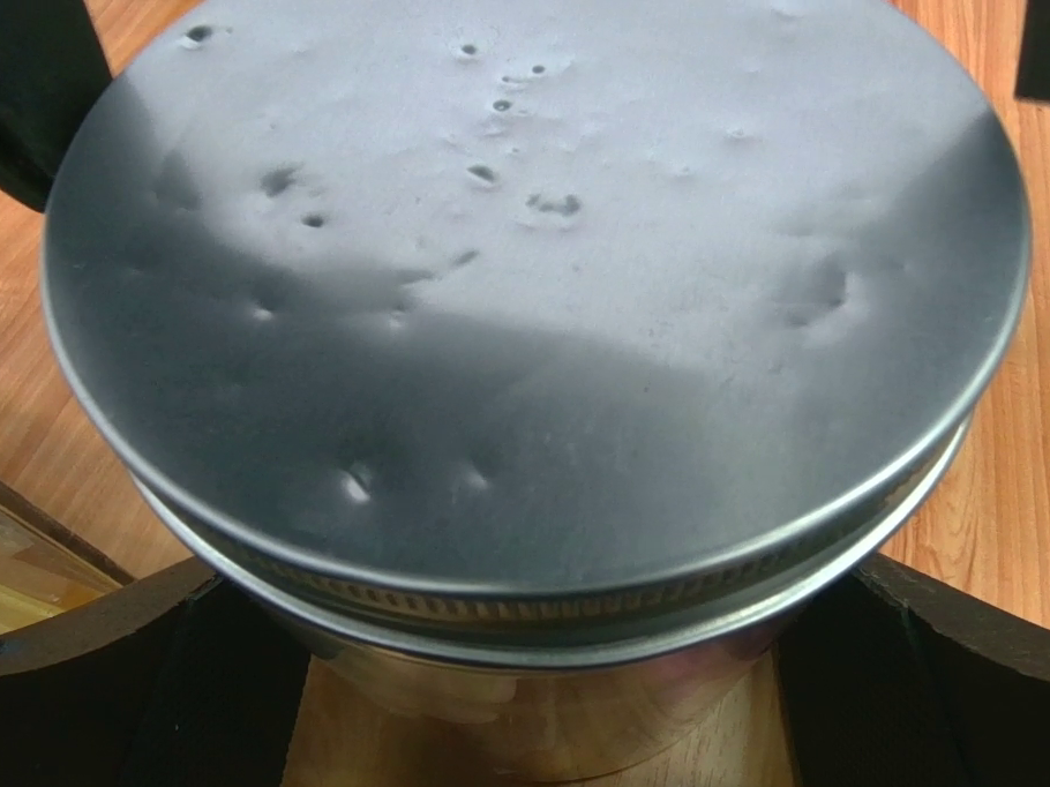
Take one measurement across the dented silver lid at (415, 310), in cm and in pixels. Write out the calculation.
True size ≈ 7.4 cm
Endpoints: (47, 310), (1018, 310)
Size in pixels = 1018 − 47 = 971 px
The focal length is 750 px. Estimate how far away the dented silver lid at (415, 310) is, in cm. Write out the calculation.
Depth = focal length × true size ÷ size in pixels = 750 × 7.4 ÷ 971 = 5.7 cm
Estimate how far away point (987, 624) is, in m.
0.077
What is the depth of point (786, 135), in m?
0.066
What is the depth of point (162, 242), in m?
0.061
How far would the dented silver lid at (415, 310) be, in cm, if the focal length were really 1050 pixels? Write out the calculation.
Depth = focal length × true size ÷ size in pixels = 1050 × 7.4 ÷ 971 = 8.0 cm
